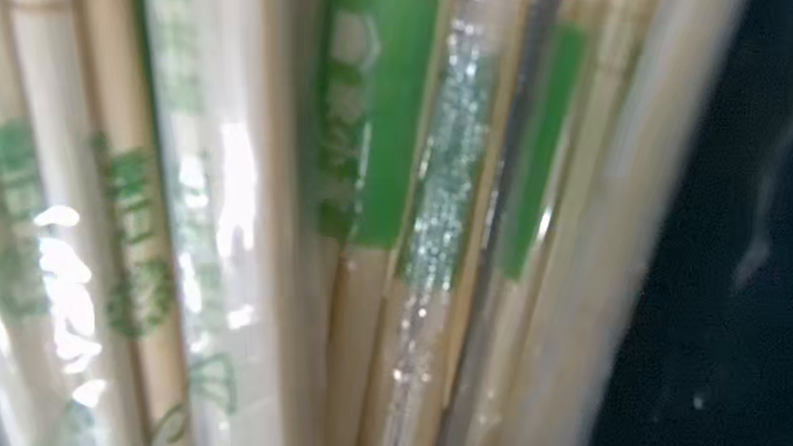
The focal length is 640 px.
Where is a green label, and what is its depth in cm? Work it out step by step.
Pixel: (377, 16)
Endpoints: (319, 102), (418, 116)
Span in the image = sqrt((418 - 319)**2 + (116 - 102)**2) = 100 px
True span ~ 1.0 cm
Depth = focal length * true span / span in the image = 640 * 1.0 / 100 = 6.4 cm
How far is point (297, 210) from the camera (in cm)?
6.7
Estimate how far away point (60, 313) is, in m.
0.064
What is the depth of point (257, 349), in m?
0.068
